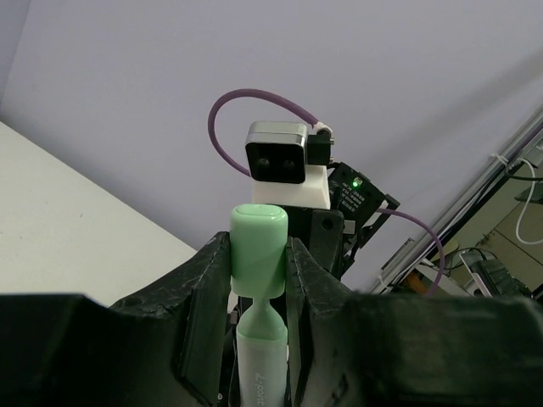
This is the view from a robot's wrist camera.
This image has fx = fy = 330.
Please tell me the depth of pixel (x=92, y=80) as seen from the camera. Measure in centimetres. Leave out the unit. 74.3
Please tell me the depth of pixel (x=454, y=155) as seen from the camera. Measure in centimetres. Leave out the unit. 66.6
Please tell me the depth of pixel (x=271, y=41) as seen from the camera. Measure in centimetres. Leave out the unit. 66.1
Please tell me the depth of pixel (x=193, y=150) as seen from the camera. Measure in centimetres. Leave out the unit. 75.7
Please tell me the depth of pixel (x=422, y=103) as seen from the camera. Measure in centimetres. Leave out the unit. 64.6
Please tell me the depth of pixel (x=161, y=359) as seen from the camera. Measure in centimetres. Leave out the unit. 5.7
